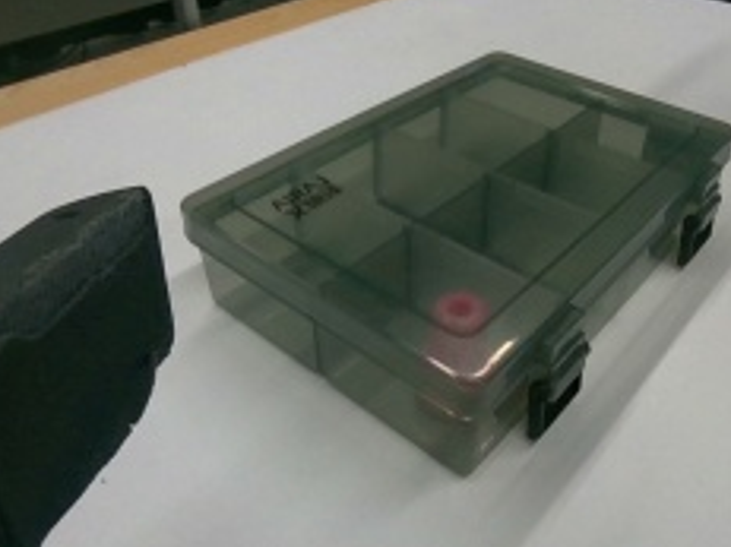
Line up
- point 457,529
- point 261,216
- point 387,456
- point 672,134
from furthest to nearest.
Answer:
point 672,134 → point 261,216 → point 387,456 → point 457,529

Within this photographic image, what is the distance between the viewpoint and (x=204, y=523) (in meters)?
0.203

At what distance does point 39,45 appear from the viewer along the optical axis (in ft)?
5.947

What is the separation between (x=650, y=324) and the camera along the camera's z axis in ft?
0.840

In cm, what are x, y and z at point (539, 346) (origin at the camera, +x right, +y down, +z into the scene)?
(5.1, 2.1, 19.7)

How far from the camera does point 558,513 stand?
19.7 cm

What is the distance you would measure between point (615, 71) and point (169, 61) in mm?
321

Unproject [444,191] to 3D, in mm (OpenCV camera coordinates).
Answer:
(34, -35, 288)

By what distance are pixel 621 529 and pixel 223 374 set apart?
0.457ft

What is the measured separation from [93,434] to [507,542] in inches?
5.73

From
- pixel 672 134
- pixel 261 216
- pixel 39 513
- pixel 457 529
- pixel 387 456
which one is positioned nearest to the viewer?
pixel 39 513

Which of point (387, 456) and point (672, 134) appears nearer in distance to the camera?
point (387, 456)

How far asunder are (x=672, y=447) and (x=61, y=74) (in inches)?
18.43

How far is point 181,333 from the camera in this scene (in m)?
0.264

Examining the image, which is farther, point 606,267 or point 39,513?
point 606,267

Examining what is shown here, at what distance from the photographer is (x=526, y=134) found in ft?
0.996

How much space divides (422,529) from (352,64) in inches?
13.47

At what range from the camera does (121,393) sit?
0.082 meters

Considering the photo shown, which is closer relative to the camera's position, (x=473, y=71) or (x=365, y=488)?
(x=365, y=488)

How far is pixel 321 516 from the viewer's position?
7.97 inches

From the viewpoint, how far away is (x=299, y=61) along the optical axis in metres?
0.467

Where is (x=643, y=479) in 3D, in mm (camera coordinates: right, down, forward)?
(86, 63, 204)

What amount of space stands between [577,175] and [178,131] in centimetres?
22.0
